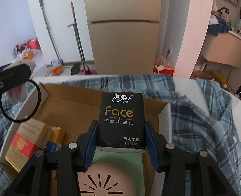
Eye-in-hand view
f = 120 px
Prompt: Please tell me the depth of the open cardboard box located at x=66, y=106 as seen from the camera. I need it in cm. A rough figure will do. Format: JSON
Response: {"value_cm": 21}

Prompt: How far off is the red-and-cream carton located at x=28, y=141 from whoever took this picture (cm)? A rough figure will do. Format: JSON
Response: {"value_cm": 12}

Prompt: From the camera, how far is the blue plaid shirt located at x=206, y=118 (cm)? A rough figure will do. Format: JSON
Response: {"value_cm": 14}

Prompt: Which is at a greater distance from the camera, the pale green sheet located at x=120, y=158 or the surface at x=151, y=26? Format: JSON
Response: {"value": "surface at x=151, y=26"}

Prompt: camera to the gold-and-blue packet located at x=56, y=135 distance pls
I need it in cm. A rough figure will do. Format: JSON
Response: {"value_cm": 15}

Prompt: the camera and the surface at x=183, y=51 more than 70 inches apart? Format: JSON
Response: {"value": false}

